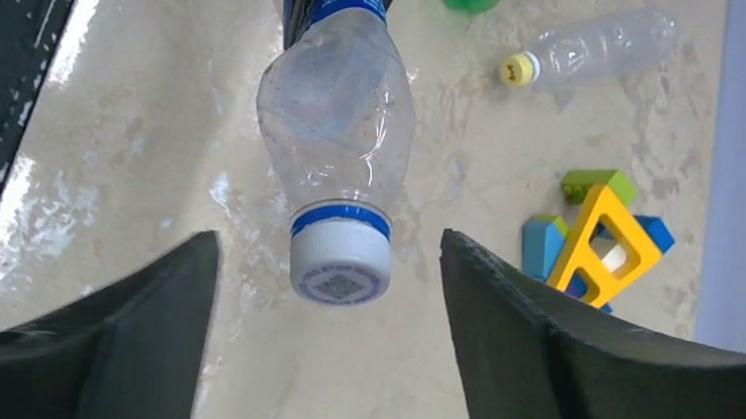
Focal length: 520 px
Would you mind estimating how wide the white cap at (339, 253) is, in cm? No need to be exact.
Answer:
3 cm
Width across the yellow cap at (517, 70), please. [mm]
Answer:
31 mm
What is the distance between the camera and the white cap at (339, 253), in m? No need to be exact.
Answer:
0.14 m
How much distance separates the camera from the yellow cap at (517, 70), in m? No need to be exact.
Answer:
0.47 m
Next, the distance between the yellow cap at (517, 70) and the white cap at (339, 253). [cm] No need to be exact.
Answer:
39 cm
